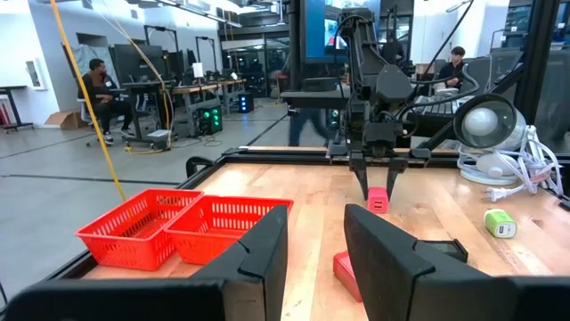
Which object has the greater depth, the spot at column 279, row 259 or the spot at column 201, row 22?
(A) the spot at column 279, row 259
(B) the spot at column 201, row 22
B

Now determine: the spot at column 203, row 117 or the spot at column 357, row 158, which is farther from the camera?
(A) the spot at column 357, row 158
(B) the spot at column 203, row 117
B

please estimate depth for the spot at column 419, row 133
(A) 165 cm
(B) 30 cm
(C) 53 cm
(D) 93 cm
D

